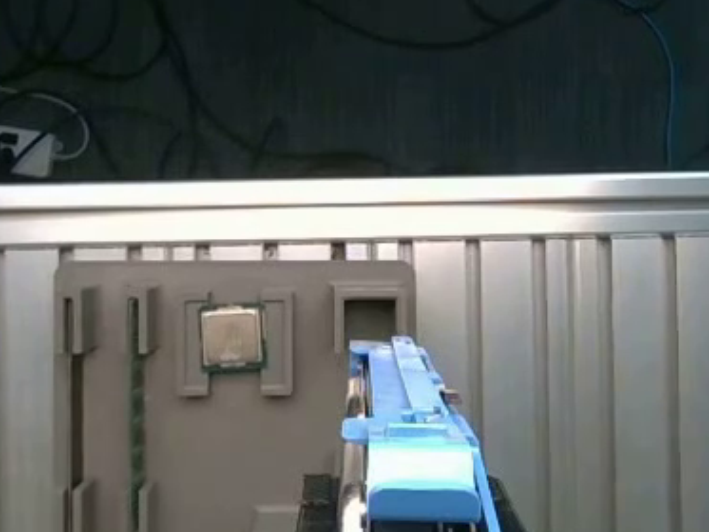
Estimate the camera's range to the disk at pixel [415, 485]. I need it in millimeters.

About 124 millimeters

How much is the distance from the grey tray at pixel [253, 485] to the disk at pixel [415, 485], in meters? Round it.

About 0.34 meters

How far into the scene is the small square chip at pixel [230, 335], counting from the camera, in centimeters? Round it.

About 43 centimeters

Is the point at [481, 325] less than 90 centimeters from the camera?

Yes

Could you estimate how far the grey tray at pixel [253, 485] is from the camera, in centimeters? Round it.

About 44 centimeters

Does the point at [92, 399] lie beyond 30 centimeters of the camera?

Yes

